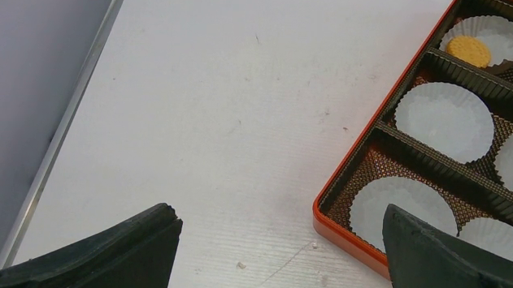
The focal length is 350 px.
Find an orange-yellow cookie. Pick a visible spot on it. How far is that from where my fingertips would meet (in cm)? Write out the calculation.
Where the fingertips would meet: at (277, 210), depth ≈ 14.9 cm
Orange-yellow cookie: at (467, 48), depth ≈ 38.2 cm
Forward = object depth − fingertip depth = 38.2 − 14.9 = 23.3 cm
Right of the fingertips ≈ 20.0 cm
Down from the fingertips ≈ -15.1 cm
Straight-line distance = √(forward² + right² + down²) = √(23.3² + 20.0² + (-15.1)²) = 34.2 cm
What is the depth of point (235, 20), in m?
0.444
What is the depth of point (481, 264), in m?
0.082
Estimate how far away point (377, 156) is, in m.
0.349
